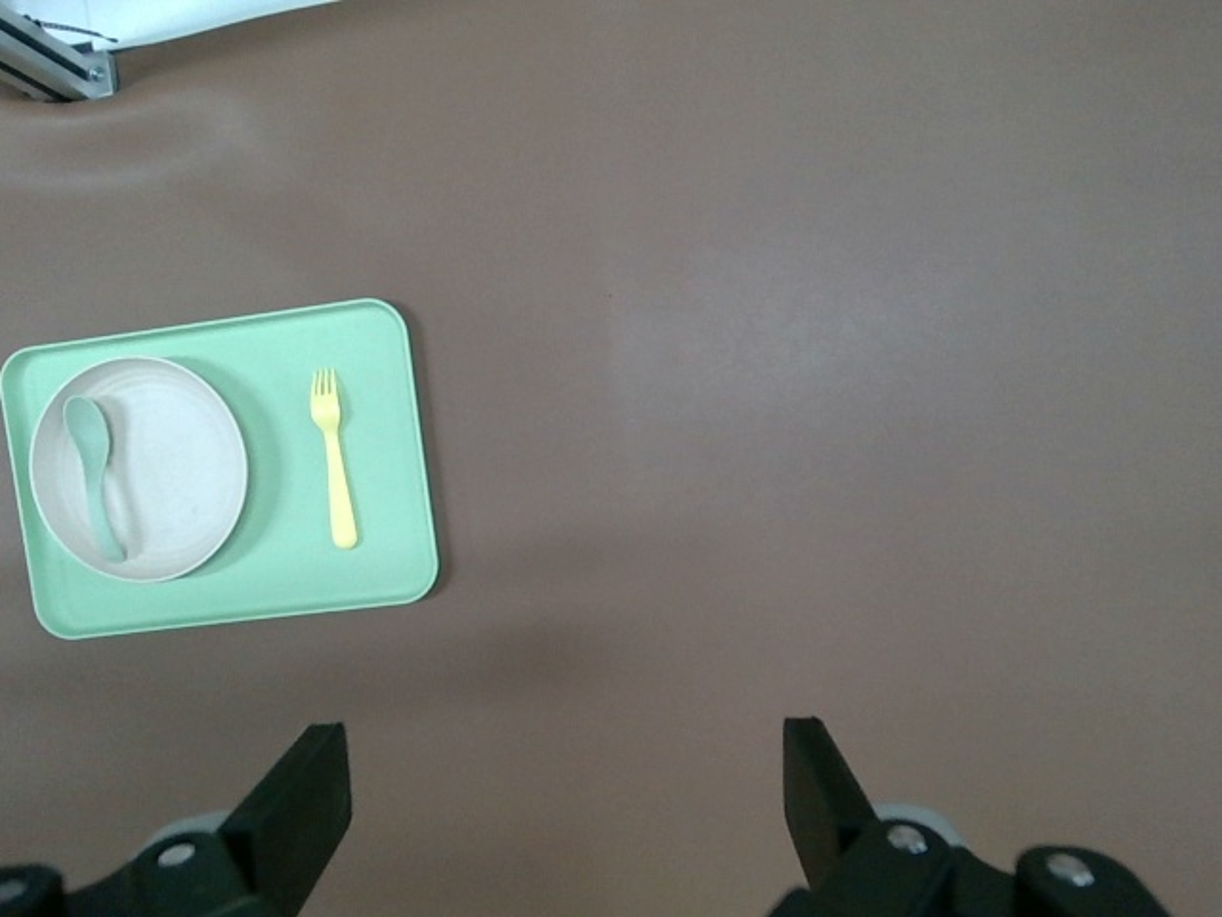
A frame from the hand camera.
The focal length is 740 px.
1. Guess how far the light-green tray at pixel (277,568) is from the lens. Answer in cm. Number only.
66
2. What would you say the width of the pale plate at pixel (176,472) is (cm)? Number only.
19
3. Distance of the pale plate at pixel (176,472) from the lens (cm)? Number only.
66
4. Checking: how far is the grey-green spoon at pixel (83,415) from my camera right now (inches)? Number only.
25
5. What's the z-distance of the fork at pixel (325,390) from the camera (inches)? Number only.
25
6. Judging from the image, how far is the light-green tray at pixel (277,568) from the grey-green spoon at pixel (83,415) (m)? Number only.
0.21
